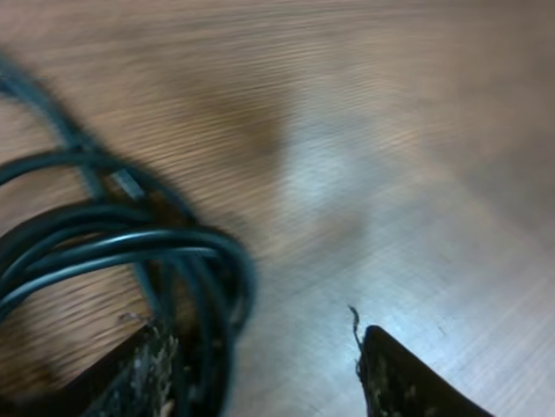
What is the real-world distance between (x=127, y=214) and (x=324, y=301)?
0.108 meters

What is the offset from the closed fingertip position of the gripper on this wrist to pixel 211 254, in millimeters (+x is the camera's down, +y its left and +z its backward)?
(-15, 25, -59)

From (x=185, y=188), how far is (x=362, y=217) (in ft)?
0.329

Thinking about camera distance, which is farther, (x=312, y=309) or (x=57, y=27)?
(x=312, y=309)

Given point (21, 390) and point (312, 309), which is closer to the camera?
point (21, 390)

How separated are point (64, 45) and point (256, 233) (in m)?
0.107

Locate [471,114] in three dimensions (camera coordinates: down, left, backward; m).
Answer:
(-0.065, -0.133, -0.259)

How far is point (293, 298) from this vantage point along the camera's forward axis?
7.29 inches

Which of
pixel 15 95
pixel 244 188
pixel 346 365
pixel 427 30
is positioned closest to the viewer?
pixel 15 95

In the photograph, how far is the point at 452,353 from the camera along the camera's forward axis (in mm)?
249

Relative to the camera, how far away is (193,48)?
0.525ft

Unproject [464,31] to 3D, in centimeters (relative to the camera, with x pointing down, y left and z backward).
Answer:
(-12.0, -12.7, -25.6)

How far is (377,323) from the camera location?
0.214 meters

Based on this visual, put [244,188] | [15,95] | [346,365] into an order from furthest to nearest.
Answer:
[346,365]
[244,188]
[15,95]

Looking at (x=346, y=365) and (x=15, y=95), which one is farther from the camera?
(x=346, y=365)

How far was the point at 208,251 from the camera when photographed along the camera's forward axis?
6.00 inches

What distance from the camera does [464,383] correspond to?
0.838 ft

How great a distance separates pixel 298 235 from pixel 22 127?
0.123 metres

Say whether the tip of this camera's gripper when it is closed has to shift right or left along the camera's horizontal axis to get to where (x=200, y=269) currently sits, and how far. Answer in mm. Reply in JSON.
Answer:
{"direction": "left", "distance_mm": 29}

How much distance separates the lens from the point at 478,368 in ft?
0.863

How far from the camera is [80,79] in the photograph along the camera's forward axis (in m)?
0.138

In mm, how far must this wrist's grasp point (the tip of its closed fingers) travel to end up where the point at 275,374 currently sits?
97

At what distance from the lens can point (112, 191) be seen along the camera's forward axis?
143mm

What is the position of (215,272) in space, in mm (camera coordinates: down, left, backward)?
(27, 26, -159)

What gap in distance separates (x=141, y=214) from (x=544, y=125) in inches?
12.76

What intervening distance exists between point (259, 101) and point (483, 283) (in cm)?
20.6

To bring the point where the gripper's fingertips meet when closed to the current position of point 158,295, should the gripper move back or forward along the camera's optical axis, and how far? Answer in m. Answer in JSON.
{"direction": "forward", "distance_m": 0.055}
